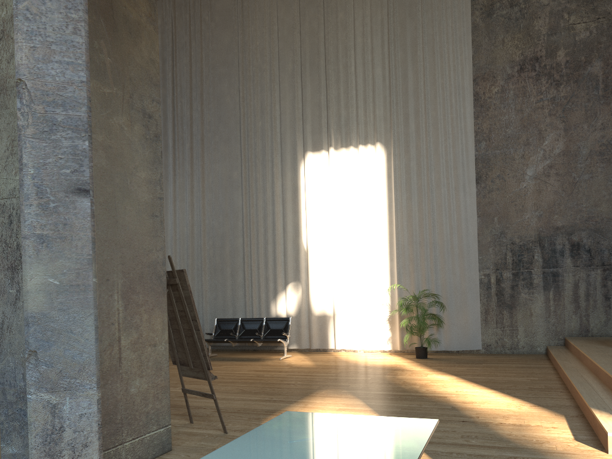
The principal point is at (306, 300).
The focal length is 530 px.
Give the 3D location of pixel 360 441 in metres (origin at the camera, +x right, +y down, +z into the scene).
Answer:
(0.26, 0.69, 2.56)

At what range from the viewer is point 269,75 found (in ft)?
39.2

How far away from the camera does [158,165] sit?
434 cm

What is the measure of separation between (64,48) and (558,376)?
23.9 feet

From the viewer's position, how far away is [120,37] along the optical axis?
395cm

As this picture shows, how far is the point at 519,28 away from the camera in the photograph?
33.4ft

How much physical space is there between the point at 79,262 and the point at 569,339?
30.2ft

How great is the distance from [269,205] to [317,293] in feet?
7.58

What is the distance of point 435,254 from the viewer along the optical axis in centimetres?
1067

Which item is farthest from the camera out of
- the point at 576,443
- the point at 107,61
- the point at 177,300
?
the point at 177,300

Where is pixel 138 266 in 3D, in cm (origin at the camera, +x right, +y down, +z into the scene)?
(-130, -27, 408)

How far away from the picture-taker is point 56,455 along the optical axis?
2.52 metres

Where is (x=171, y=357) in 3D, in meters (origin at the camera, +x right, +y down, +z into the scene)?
(-1.35, 0.57, 5.27)

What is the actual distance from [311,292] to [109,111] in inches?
315

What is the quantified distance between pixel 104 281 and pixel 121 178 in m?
0.80

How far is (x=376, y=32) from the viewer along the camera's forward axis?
11.0 m

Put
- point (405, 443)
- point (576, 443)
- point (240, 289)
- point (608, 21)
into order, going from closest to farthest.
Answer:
point (405, 443), point (576, 443), point (608, 21), point (240, 289)

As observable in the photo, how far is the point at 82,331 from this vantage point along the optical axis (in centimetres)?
257

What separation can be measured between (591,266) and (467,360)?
9.77 ft

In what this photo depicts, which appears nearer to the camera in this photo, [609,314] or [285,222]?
[609,314]

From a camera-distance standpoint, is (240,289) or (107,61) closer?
(107,61)

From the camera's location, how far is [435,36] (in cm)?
1055

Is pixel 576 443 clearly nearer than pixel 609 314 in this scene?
Yes
